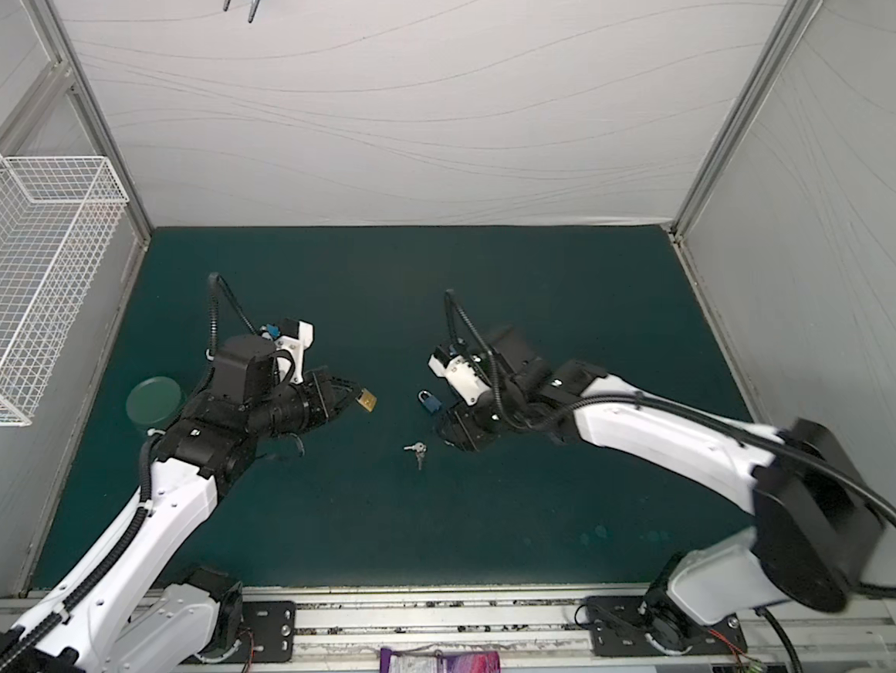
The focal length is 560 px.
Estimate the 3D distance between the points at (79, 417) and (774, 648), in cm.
112.2
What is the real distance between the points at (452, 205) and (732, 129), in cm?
55.5
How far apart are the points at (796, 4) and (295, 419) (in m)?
0.989
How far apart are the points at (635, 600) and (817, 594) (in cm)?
37.2
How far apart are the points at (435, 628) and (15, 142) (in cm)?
89.3
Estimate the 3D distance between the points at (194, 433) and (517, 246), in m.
0.835
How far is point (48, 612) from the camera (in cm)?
42.0
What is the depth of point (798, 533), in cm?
43.2
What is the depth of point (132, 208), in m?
1.189
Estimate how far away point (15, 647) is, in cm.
39.5
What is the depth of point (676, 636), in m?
0.656
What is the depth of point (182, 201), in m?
1.212
